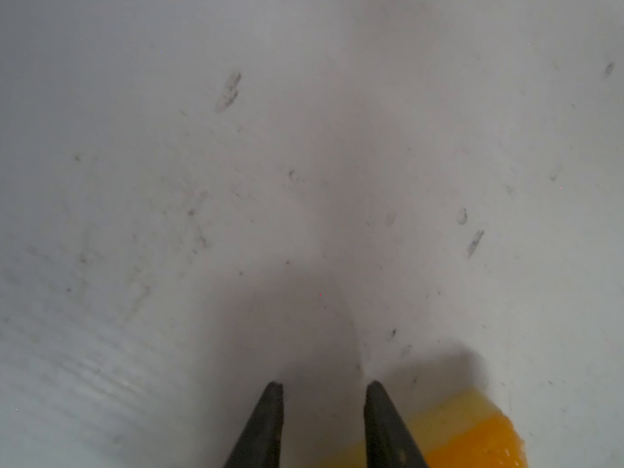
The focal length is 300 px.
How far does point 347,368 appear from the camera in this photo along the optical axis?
0.340ft

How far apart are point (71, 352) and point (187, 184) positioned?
0.05m

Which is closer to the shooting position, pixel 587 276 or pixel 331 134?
pixel 331 134

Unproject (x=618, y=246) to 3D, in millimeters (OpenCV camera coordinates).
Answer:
(130, 5, 123)

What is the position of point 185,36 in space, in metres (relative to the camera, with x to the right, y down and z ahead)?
(-0.035, -0.052, 0.084)

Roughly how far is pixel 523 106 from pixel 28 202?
161mm

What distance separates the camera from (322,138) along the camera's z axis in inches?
3.77

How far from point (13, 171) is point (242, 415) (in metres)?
0.09

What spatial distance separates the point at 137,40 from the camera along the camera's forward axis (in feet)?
0.27

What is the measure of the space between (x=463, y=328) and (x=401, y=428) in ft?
0.17

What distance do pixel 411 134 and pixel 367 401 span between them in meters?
0.08

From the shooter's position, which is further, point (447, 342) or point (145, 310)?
point (447, 342)

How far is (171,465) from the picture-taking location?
3.70 inches

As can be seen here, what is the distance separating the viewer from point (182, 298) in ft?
0.30

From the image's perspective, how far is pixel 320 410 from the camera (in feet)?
0.34

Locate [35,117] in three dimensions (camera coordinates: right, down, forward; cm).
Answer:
(-7.0, -2.8, 7.8)

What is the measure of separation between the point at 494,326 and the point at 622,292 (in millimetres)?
66

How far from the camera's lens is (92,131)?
3.18 inches

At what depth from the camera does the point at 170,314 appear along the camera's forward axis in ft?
0.30

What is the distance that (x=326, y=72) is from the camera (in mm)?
95

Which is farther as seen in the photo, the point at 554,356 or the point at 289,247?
the point at 554,356
